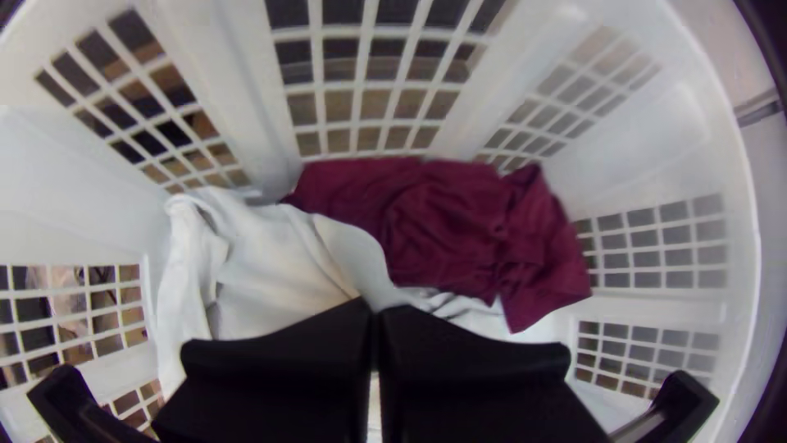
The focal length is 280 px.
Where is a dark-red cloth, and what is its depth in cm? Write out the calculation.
Pixel: (471, 228)
Endpoints: (420, 286), (470, 163)
Size in pixels = sqrt((470 - 420)^2 + (286 - 163)^2) = 133 px
True size ≈ 11.1 cm
Distance from the camera = focal length * true size / size in pixels = 280 * 11.1 / 133 = 23.4 cm
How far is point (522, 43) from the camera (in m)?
0.100
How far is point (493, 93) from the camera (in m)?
0.143
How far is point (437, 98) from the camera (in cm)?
14.6
